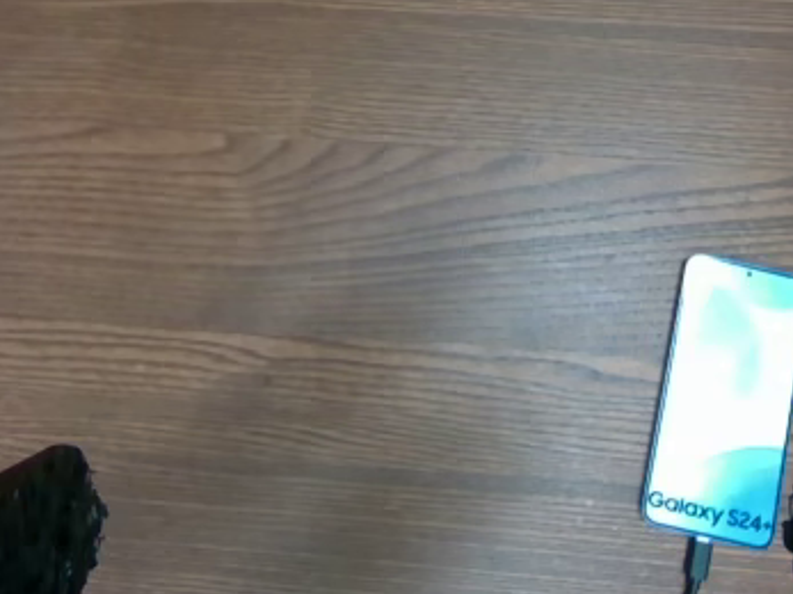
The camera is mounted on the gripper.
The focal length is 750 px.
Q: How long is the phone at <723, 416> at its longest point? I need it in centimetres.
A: 15.7 centimetres
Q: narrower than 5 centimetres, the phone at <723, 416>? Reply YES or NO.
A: NO
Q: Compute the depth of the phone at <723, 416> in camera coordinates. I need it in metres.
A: 0.429 metres
